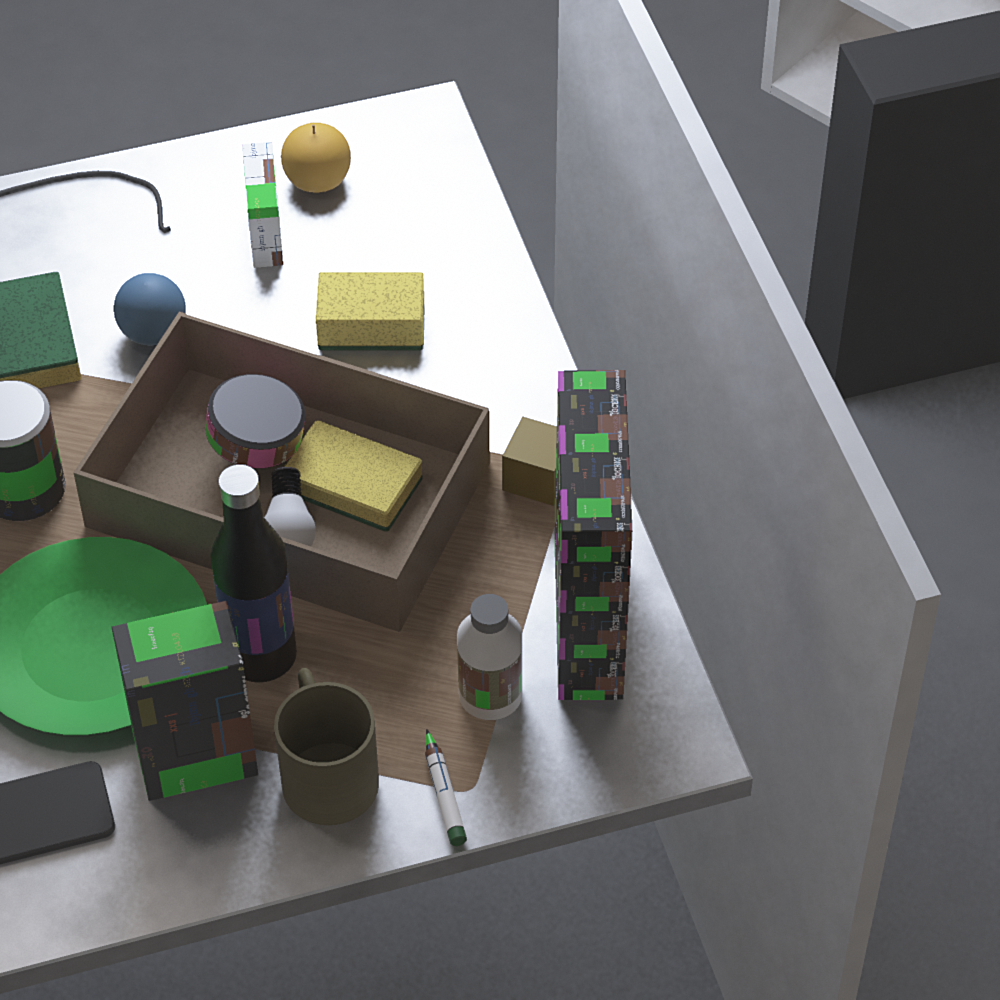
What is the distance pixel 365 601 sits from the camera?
222.4 cm

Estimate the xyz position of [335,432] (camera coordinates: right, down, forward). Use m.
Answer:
(-0.145, -0.060, 2.338)

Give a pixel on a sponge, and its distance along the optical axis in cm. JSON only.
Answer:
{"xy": [355, 475], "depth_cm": 230.7}

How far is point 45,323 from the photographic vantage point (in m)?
2.420

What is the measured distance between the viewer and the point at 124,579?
7.432 ft

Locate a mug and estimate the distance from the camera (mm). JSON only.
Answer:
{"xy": [326, 751], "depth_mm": 2160}

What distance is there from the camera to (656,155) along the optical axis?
2.419 metres

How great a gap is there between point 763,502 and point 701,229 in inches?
9.71

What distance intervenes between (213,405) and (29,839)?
420 millimetres

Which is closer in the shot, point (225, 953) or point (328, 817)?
point (328, 817)

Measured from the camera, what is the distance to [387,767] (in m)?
2.155

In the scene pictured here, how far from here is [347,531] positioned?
2.303m

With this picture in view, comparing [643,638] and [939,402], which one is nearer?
[643,638]

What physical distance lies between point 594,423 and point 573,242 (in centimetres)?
76.9

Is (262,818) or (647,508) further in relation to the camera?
(647,508)

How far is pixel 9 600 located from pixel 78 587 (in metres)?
0.059

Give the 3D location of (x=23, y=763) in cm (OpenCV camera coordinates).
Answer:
(-38.8, 21.5, 216.0)

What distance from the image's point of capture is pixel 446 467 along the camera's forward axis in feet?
7.701

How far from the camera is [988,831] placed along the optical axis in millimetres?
3099
